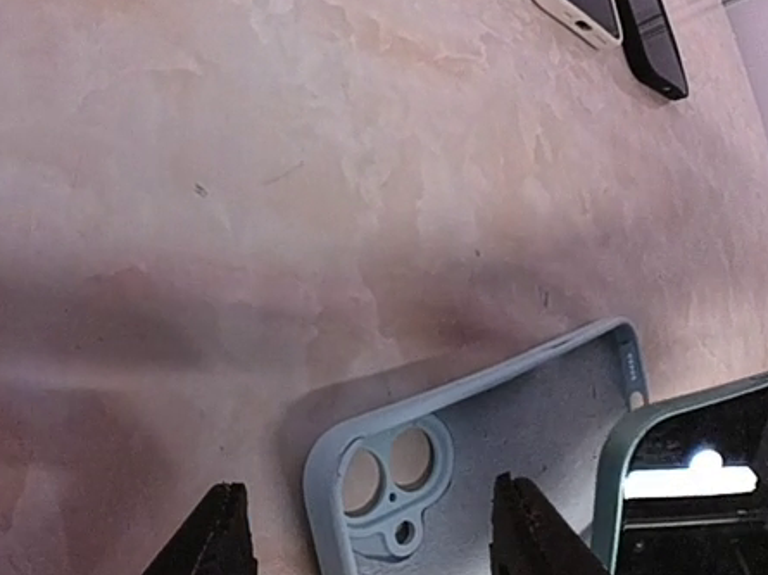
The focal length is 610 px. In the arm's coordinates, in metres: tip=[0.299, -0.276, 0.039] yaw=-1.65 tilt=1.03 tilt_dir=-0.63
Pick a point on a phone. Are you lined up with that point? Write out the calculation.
Phone: pixel (651, 50)
Going straight down, the gripper lands at: (269, 493)
Error right in the image ≈ 0.235 m
Error up in the image ≈ 0.212 m
Image right, in the arm's axes = (cos(yaw), sin(yaw)) = (cos(-1.65), sin(-1.65)) = (-0.079, -0.997)
Image up, in the arm's axes = (-sin(yaw), cos(yaw)) = (0.997, -0.079)
Move = error right × image right + error up × image up = 0.235 × (-0.079, -0.997) + 0.212 × (0.997, -0.079) = (0.193, -0.251) m
Goal = tip + move = (0.299, -0.276) + (0.193, -0.251) = (0.492, -0.527) m
Distance to move = √(0.193² + (-0.251)²) = 0.317 m
Lined up (within 0.02 m)? 0.317 ≥ 0.02, so no
